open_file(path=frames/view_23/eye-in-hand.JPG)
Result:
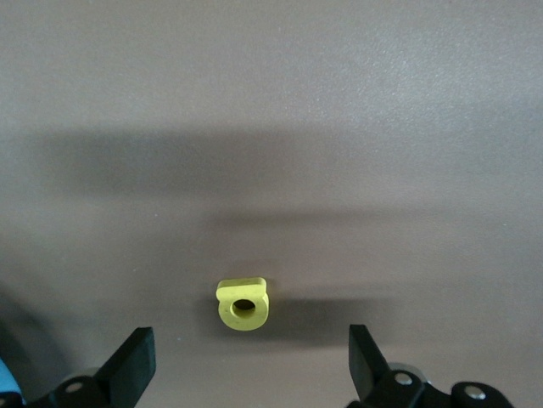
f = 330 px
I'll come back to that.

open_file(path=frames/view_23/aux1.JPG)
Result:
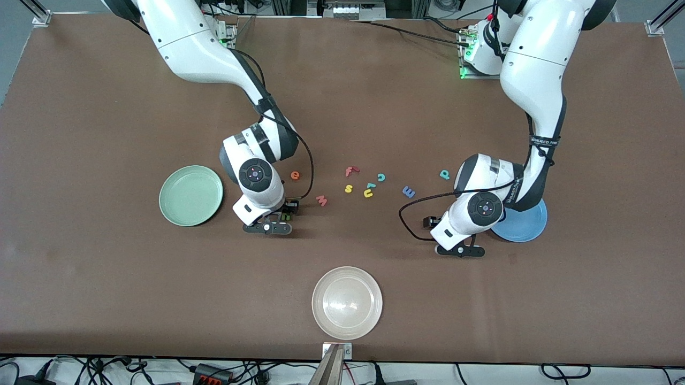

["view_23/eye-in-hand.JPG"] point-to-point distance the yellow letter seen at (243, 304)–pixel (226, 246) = 3.2 cm
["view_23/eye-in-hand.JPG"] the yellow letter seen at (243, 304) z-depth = 16.5 cm
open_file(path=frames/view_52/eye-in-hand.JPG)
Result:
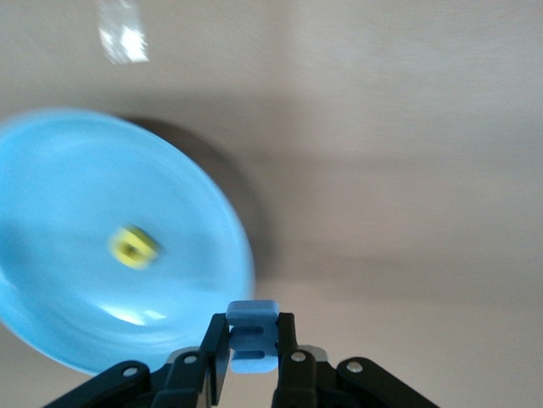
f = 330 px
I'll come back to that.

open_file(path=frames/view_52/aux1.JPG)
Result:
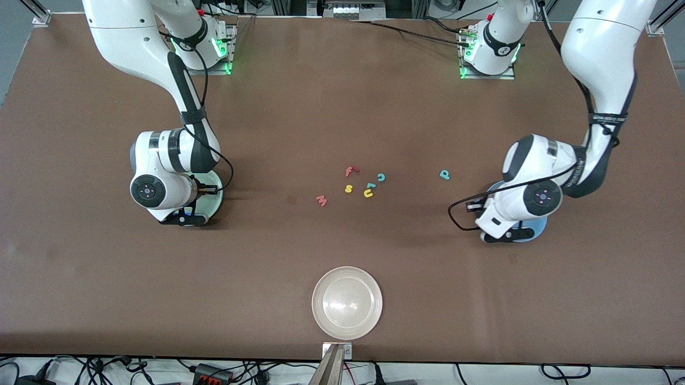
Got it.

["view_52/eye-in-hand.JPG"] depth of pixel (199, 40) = 18.8 cm
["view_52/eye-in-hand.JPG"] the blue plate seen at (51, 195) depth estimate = 22.5 cm
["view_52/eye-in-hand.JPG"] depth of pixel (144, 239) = 22.6 cm
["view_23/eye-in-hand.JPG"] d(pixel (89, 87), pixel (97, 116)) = 1.2 cm
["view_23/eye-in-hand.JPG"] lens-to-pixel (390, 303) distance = 16.2 cm
